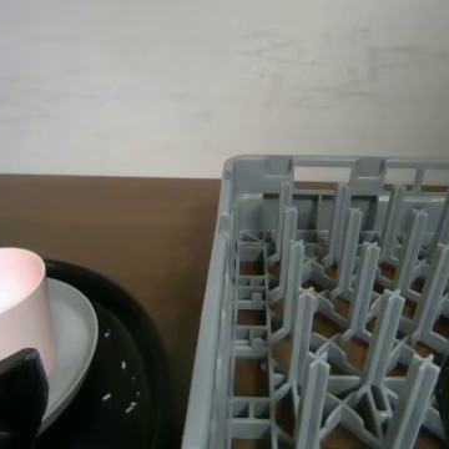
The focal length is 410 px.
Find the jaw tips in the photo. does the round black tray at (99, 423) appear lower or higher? lower
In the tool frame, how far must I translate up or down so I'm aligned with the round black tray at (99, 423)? down 153 mm
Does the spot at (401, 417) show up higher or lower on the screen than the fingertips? lower
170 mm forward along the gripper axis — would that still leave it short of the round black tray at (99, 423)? no
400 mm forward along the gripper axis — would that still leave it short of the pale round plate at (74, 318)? no
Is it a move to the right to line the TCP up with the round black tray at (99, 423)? no
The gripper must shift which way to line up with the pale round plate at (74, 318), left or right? left
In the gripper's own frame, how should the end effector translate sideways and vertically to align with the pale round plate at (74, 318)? left 137 mm / down 142 mm
